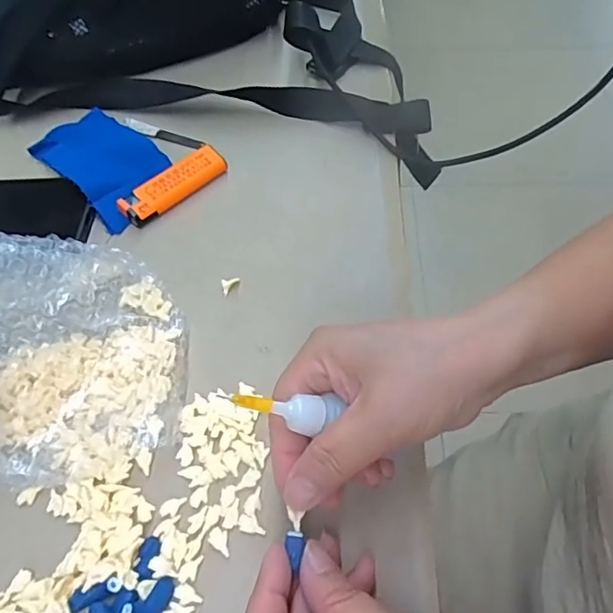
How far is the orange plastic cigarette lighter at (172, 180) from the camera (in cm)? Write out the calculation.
Endpoints: (126, 216), (220, 155)
Real size ≈ 8.1 cm
Size in the image = √((220 - 126)² + (216 - 155)²) = 112 px
Focal length ≈ 550 px
Depth = focal length × real size / size in the image = 550 × 8.1 / 112 = 39.8 cm
